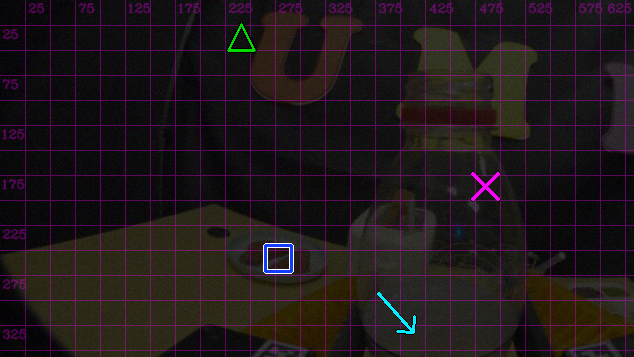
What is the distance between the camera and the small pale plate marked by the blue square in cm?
61.3 cm.

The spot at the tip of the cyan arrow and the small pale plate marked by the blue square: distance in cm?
54.6 cm.

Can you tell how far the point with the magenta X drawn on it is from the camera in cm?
8.7 cm.

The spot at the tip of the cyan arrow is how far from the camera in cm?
9.1 cm.

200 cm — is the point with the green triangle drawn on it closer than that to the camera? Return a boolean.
True

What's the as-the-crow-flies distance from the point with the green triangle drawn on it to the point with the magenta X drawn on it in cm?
98.4 cm.

